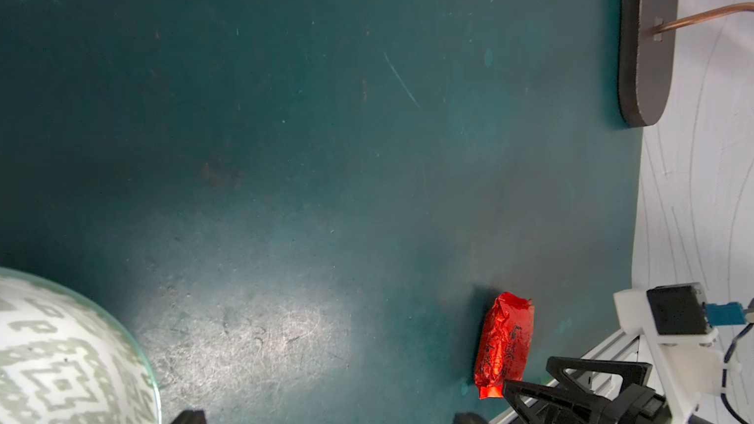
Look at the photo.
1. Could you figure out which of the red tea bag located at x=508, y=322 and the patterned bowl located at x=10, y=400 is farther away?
The red tea bag is further away.
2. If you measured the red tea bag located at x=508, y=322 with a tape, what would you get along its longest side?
close to 3.6 in
